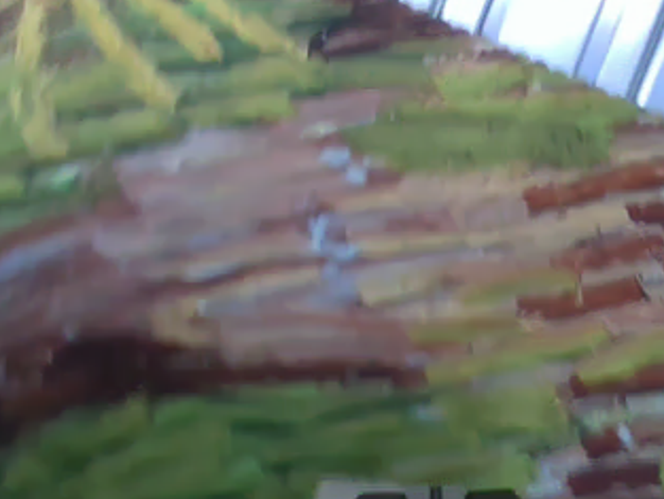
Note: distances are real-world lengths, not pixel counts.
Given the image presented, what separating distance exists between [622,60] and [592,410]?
5.20 inches

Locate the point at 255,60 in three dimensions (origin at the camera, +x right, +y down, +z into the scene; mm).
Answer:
(-28, -71, 365)

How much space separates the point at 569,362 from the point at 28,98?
8.86 inches

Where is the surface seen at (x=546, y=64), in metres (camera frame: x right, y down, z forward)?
(0.080, -0.069, 0.350)

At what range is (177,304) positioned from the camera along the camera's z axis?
37.1 centimetres

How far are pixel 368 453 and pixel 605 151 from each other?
144 mm

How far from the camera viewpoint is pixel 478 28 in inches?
13.98

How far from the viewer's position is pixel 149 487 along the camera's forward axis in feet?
1.224

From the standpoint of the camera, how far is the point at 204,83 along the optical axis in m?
0.367

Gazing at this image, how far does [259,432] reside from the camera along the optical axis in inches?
14.47

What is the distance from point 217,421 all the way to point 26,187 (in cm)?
11.3

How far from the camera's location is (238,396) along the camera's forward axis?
1.209 ft

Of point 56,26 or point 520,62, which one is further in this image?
point 56,26

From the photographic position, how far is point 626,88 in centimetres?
34.8

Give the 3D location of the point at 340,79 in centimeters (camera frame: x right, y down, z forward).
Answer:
(0.3, -6.4, 36.1)

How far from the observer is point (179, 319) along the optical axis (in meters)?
0.371

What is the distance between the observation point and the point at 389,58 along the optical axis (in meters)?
0.358

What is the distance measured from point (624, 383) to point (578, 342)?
0.023 m

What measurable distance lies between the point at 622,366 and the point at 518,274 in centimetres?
5.2

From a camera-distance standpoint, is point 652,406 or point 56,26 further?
point 56,26
